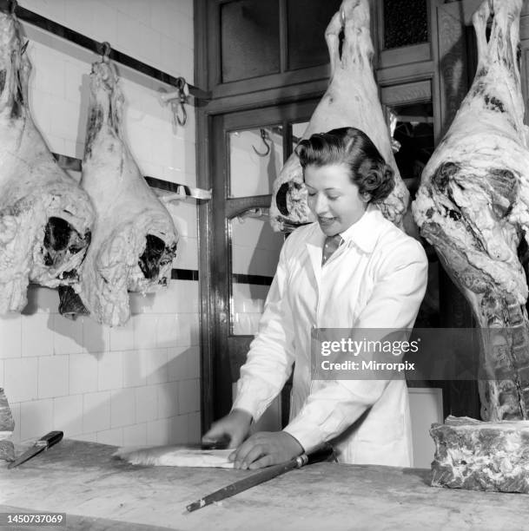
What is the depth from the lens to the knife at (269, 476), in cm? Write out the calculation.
Edge pixels: (188, 505), (333, 450)
Physical size parallel to the image plane ≈ 34.6 cm
Size in the image = sqrt((333 - 188)^2 + (505 - 450)^2) = 155 px
Focal length ≈ 730 px
Depth = focal length * physical size / size in the image = 730 * 34.6 / 155 = 163.0 cm
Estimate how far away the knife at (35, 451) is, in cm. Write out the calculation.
Edge pixels: (7, 466), (63, 431)
Physical size parallel to the image plane ≈ 18.9 cm
Size in the image = sqrt((63 - 7)^2 + (466 - 431)^2) = 66 px
Depth = focal length * physical size / size in the image = 730 * 18.9 / 66 = 209.0 cm
